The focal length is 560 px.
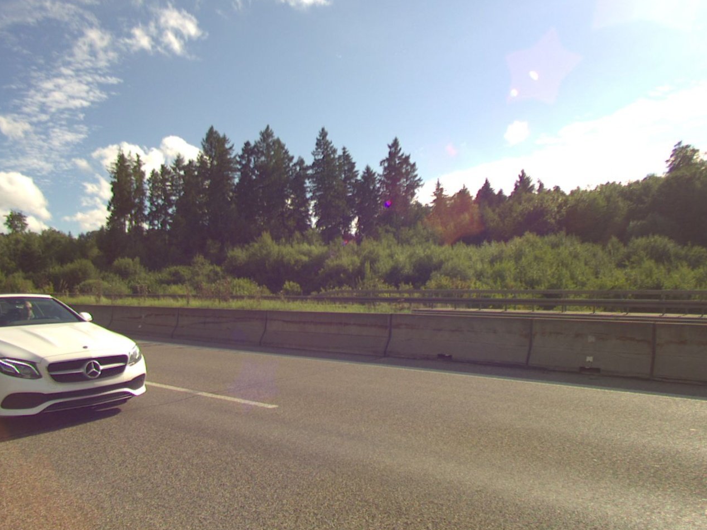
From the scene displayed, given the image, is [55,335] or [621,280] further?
[621,280]

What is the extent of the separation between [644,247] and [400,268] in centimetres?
2989

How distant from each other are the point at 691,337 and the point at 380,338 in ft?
17.0

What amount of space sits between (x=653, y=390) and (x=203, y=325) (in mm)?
10429

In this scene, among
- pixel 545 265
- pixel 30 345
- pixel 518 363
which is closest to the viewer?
pixel 30 345

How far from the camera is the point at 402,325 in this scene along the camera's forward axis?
1124 centimetres

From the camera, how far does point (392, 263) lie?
80828 mm

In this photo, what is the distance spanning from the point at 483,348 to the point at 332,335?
3361 mm

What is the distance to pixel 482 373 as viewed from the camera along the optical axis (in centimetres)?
960

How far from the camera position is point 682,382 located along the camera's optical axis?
842 cm

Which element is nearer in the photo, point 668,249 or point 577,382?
point 577,382

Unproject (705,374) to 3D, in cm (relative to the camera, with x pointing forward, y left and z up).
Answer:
(835, -487, -149)

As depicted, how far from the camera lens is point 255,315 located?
13.6m

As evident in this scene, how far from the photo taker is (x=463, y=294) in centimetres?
2993

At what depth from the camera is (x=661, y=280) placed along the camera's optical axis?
169 feet

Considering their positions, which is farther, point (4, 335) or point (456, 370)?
point (456, 370)

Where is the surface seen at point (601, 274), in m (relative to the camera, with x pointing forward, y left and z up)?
(68.01, -28.33, -1.14)

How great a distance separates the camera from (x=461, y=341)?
10.5 m

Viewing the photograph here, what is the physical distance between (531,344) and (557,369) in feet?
2.03

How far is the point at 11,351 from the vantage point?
256 inches

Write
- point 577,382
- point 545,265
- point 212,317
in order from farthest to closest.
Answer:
point 545,265 → point 212,317 → point 577,382

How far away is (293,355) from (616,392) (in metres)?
6.36

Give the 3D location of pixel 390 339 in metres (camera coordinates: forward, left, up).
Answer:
(11.38, -0.72, -1.47)
